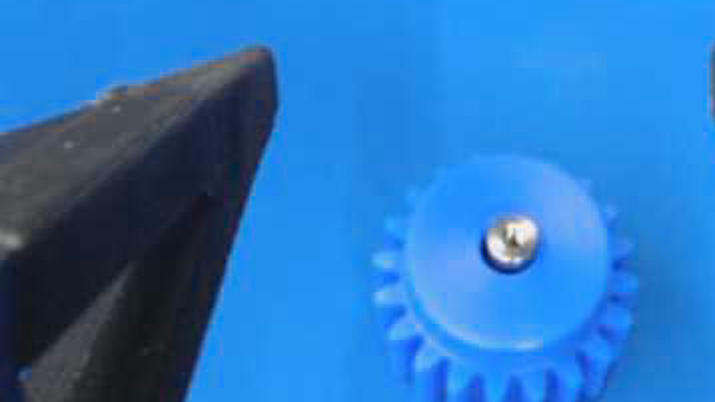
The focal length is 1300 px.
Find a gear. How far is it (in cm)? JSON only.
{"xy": [504, 295], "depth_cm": 29.3}
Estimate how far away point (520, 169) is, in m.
0.31
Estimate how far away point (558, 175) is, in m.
0.31
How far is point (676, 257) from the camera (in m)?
0.35
